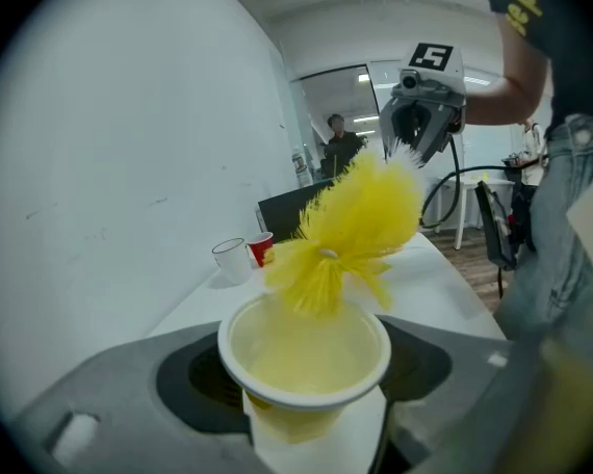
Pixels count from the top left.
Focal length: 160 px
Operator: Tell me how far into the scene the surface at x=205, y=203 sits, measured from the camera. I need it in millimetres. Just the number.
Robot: 456
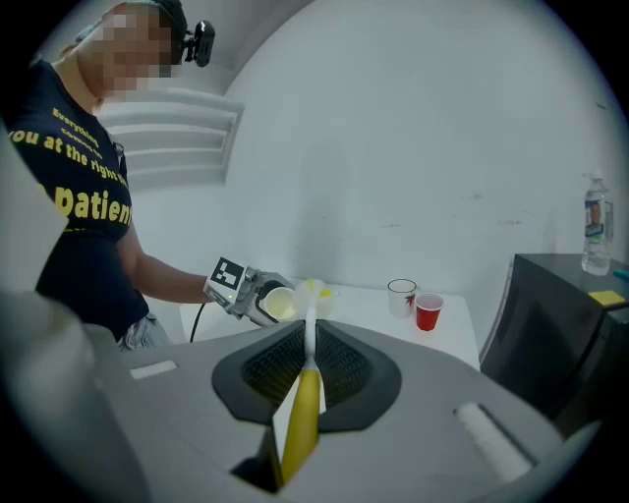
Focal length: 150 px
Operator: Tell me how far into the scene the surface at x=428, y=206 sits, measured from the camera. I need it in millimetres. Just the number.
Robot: 388
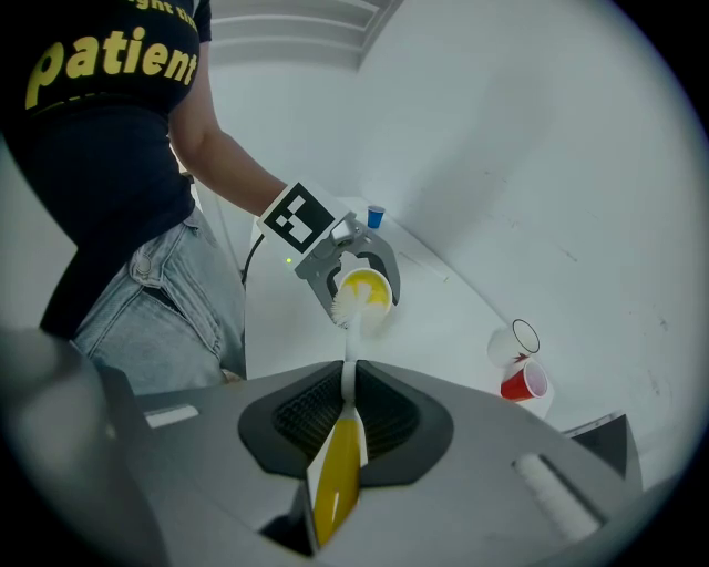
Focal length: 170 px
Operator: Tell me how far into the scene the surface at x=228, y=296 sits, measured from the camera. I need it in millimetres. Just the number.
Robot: 237
